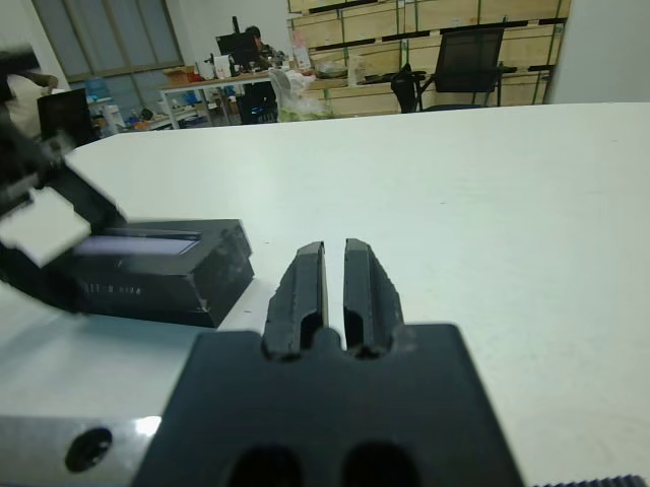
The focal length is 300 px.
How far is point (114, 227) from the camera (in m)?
0.197
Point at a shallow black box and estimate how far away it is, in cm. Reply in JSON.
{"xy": [190, 286], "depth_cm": 15.0}
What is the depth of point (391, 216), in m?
0.255
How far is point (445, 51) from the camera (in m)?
2.053
